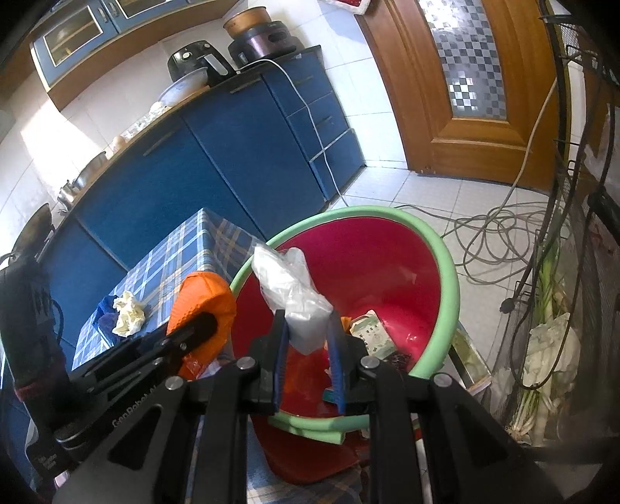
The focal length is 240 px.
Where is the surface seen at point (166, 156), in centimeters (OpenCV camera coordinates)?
(-45.2, -32.2, 61.9)

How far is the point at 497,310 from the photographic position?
0.546 meters

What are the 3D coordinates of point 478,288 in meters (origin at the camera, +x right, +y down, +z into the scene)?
(0.561, 0.105, 0.625)

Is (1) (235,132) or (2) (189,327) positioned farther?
(1) (235,132)

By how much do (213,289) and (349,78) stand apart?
1226 mm

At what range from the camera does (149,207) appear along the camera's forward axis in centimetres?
63.0

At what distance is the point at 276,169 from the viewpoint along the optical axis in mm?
942

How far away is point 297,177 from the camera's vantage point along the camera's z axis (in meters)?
1.034

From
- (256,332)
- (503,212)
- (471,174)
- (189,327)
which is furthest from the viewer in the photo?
(471,174)

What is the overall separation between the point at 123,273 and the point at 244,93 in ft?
2.547

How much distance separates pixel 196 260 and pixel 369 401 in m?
0.319

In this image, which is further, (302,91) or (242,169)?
(302,91)

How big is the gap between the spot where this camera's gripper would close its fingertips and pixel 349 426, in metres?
0.090

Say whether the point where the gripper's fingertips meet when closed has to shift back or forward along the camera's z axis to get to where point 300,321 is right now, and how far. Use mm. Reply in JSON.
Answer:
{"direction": "back", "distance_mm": 18}

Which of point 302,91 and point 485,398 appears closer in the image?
point 485,398

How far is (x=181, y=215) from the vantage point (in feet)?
2.351

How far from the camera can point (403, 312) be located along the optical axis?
38.2cm

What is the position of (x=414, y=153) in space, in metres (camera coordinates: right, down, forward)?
(0.527, -0.503, 1.006)

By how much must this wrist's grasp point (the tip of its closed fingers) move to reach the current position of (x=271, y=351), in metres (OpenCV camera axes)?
(-0.015, 0.001, -0.042)

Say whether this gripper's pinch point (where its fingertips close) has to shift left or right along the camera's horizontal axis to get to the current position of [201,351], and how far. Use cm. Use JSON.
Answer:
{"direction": "left", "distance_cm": 7.6}

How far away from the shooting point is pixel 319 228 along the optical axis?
307 mm

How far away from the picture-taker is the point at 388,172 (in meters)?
1.229

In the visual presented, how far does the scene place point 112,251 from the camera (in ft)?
1.869

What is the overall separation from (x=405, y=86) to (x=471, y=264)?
76.3 cm

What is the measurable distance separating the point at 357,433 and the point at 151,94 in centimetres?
153.1

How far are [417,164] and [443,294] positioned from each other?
1.116 meters

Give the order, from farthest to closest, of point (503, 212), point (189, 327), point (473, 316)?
1. point (503, 212)
2. point (473, 316)
3. point (189, 327)
